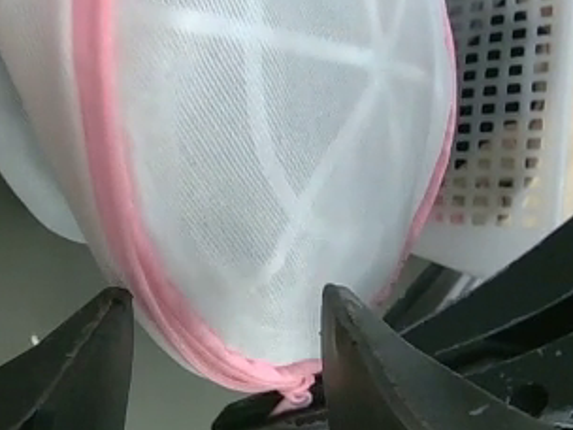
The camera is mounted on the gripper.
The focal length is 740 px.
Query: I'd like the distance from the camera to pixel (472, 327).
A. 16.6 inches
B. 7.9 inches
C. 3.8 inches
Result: B.
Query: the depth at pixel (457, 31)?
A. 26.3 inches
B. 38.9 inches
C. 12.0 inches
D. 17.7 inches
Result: D.
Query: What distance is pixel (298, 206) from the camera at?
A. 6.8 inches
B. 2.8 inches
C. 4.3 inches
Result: A.
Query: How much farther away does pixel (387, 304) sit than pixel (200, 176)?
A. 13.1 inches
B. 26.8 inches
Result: A.
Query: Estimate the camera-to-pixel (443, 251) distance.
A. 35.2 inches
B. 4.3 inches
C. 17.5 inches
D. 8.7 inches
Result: C.
